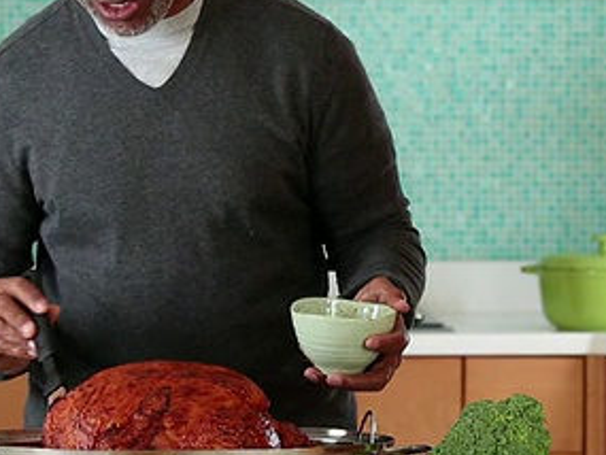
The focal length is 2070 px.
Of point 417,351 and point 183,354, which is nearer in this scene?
point 183,354

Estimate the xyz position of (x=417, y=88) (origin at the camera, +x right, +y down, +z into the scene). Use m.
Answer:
(0.25, -0.31, 4.59)

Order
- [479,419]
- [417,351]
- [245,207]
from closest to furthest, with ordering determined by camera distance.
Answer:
[479,419] → [245,207] → [417,351]

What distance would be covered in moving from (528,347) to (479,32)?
879 millimetres

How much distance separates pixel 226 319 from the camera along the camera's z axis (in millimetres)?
2620

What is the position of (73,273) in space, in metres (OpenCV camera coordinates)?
(-0.29, 0.06, 2.63)

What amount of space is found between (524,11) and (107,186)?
2.17 meters

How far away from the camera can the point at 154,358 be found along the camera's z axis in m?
2.64

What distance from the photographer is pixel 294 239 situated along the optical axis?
8.71ft

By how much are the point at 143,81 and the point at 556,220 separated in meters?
2.16

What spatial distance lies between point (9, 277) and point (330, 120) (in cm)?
45

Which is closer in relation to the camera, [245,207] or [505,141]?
[245,207]

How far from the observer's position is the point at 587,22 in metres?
4.59

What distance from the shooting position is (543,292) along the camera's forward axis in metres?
4.22

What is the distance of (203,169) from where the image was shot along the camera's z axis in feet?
8.48

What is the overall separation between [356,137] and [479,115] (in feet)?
6.55

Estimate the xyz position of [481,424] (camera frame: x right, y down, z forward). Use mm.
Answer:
(175, 193, 2023)

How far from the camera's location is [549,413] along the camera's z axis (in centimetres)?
404

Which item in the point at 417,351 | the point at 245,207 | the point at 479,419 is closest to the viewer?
the point at 479,419

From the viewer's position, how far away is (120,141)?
8.51ft

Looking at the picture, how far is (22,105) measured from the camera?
8.63 ft

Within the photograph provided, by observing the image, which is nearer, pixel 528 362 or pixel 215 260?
pixel 215 260

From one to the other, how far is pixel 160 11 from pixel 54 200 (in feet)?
0.93
